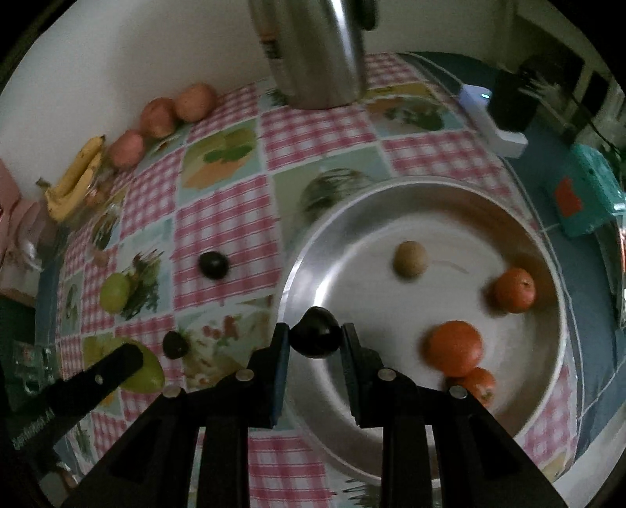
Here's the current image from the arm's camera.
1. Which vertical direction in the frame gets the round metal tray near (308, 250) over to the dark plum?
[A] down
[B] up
[A]
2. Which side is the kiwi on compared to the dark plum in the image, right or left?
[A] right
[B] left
[A]
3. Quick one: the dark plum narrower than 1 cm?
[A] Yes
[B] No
[B]
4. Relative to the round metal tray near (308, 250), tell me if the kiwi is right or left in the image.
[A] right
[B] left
[A]
